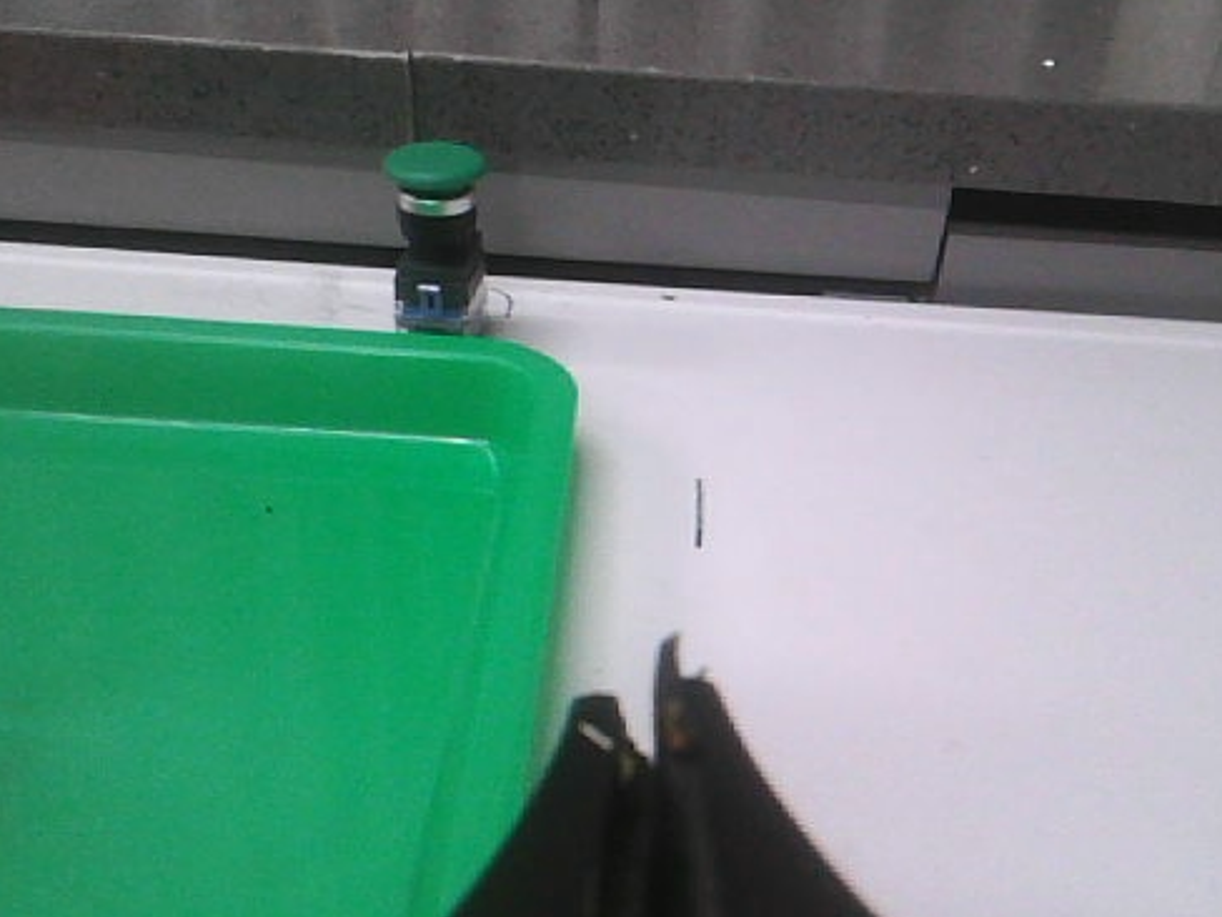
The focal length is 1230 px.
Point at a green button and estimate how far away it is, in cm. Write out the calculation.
Location: (429, 169)
Edge pixels: (384, 169), (484, 169)
Apparent size = 484 - 384 = 100 px
Actual size ≈ 3.6 cm
Depth = focal length × actual size / apparent size = 1230 × 3.6 / 100 = 44.3 cm
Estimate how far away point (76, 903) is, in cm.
26.7
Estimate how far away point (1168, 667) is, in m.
0.35
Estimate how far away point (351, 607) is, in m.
0.35
